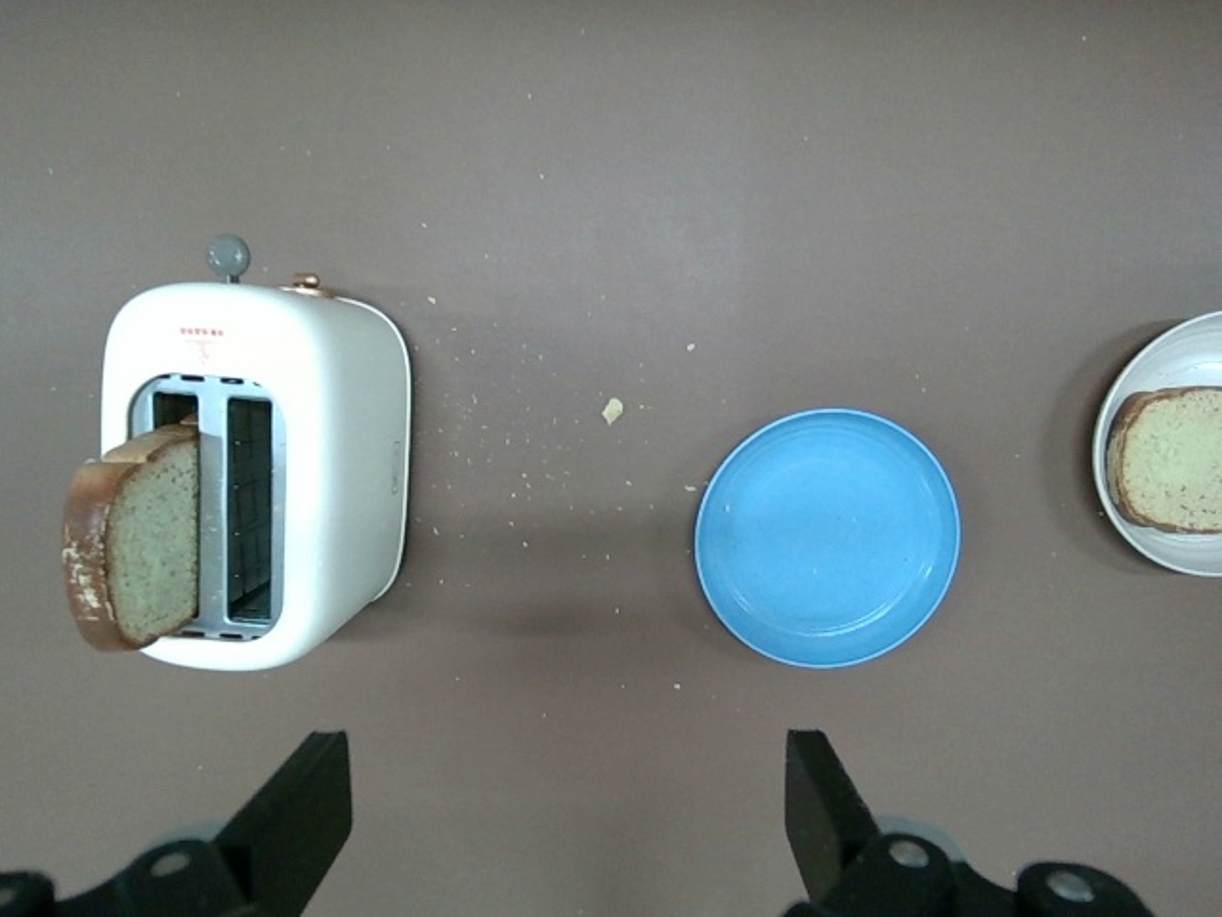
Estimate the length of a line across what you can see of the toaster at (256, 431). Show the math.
True size ≈ 21.4 cm
Edges: (256, 287), (256, 667)
Size in the image = 667 - 287 = 380 px
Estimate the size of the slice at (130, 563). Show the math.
True size ≈ 10.4 cm
Edges: (130, 440), (130, 648)
Size in the image = 648 - 440 = 208 px
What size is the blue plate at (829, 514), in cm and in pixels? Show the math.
True size ≈ 19.7 cm
Edges: (695, 537), (959, 537)
Size in the image = 959 - 695 = 264 px
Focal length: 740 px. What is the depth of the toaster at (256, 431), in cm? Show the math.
Depth = focal length * true size / size in the image = 740 * 21.4 / 380 = 41.7 cm
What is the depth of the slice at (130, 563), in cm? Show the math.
Depth = focal length * true size / size in the image = 740 * 10.4 / 208 = 37.0 cm
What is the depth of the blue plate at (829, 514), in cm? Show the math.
Depth = focal length * true size / size in the image = 740 * 19.7 / 264 = 55.2 cm
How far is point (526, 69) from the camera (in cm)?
53.0
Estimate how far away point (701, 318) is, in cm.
55.3
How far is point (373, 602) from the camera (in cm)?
58.6
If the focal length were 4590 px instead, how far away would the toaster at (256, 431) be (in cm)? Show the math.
Depth = focal length * true size / size in the image = 4590 * 21.4 / 380 = 258.5 cm
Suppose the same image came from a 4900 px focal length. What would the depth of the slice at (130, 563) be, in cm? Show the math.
Depth = focal length * true size / size in the image = 4900 * 10.4 / 208 = 245.0 cm
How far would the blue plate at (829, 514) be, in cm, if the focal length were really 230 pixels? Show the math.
Depth = focal length * true size / size in the image = 230 * 19.7 / 264 = 17.2 cm
